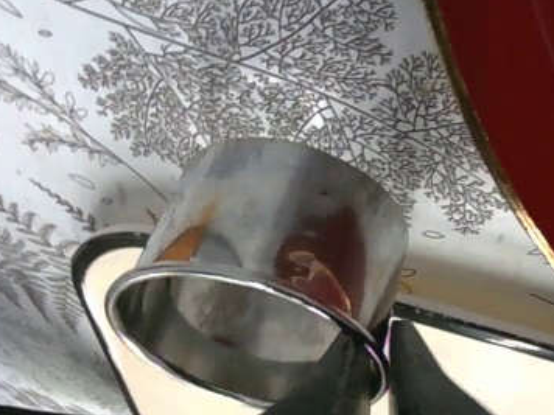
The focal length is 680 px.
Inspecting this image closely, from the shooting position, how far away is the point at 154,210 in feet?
0.720

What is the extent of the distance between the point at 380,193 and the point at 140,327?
6.0 cm

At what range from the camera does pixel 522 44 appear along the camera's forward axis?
0.118 meters

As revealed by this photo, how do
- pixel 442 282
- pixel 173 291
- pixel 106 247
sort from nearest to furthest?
pixel 173 291, pixel 442 282, pixel 106 247

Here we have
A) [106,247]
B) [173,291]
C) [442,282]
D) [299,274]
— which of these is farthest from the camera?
[106,247]

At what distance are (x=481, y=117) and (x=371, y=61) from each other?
4.0cm

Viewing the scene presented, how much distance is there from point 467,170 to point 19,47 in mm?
122

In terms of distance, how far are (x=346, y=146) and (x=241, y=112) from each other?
0.028 m

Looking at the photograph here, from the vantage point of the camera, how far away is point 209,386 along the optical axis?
0.534 ft

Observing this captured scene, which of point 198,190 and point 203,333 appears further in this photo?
point 203,333

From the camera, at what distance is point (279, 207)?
0.131m

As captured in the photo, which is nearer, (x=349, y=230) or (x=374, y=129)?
(x=349, y=230)

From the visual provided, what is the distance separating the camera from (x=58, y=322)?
307 millimetres

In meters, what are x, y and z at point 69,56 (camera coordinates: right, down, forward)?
(-0.052, -0.039, 0.186)

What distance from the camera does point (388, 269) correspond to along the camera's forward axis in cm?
14.1

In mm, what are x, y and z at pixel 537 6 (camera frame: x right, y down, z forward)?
(47, -36, 118)

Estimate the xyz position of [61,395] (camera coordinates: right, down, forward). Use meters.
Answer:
(-0.112, 0.100, 0.371)

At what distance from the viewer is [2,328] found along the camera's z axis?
0.336 meters

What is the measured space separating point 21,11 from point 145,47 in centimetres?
3.5

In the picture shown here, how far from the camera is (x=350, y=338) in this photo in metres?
0.126

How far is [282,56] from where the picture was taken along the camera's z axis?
0.513 feet

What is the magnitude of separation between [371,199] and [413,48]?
0.107ft
